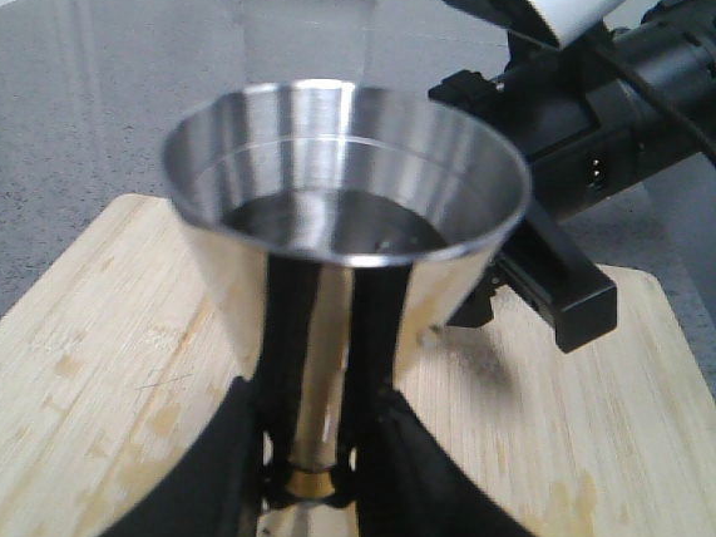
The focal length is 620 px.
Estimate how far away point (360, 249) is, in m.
0.102
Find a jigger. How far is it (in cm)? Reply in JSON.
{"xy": [344, 208], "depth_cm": 10.4}
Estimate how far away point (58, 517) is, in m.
0.180
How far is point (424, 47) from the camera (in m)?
0.674
